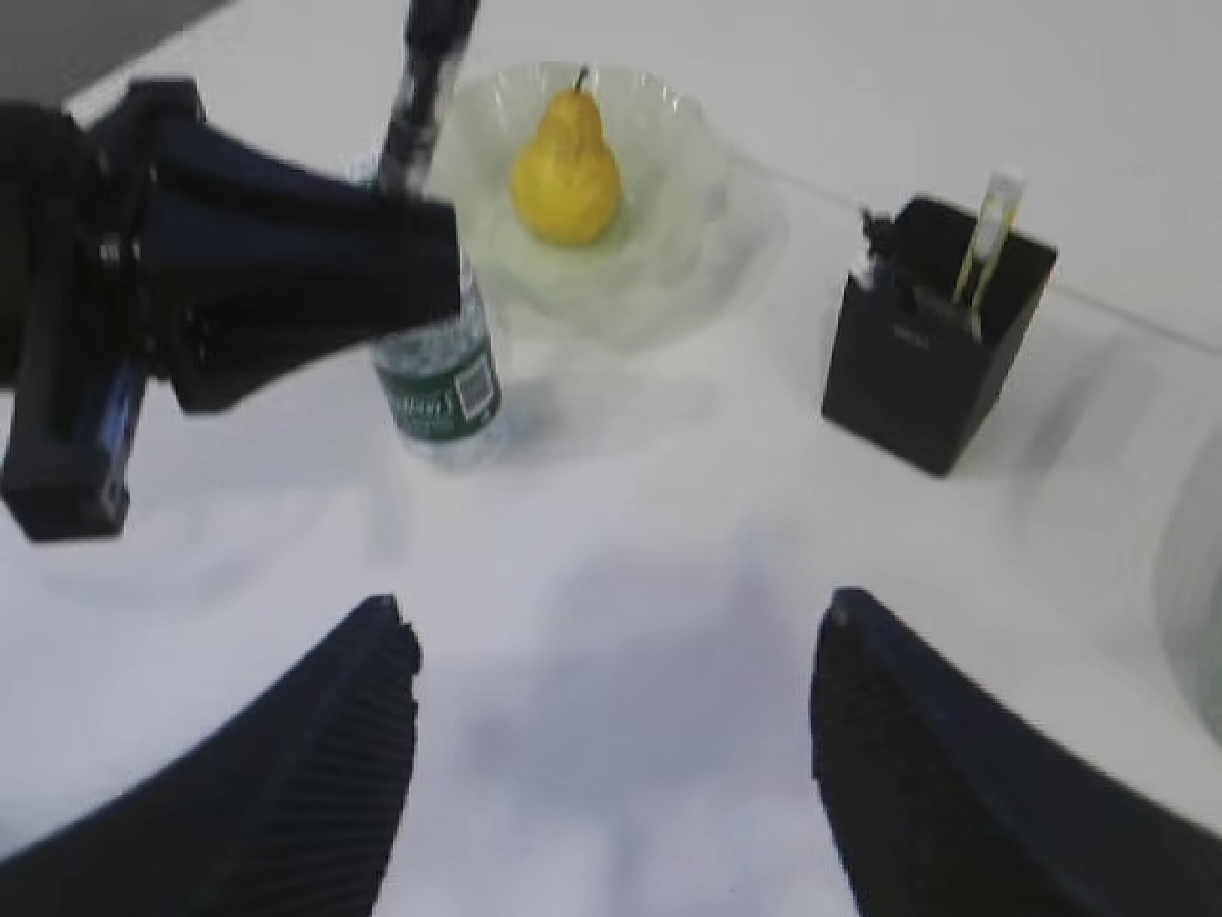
So how far away from us is the plate in this picture?
Approximately 624 millimeters.

Is the pear's width under 100 millimeters? (yes/no)
Yes.

how far is it the pear at pixel (568, 169) to the plate at pixel (697, 230)
About 99 millimeters.

